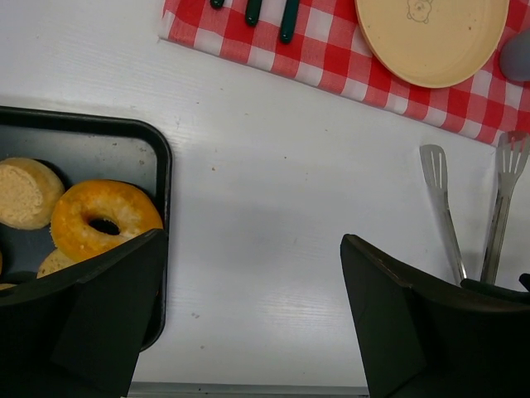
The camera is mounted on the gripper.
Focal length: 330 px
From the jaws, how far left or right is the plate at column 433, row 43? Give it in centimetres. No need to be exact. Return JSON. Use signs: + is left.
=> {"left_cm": -20}
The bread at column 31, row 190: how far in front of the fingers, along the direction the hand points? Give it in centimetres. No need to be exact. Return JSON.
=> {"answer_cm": 10}
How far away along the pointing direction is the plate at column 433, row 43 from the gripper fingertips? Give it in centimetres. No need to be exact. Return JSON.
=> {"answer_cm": 31}
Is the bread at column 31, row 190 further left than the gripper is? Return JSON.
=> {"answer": true}
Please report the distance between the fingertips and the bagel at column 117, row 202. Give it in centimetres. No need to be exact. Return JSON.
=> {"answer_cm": 20}
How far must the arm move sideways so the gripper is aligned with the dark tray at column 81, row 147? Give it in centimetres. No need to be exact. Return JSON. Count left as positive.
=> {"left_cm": 18}
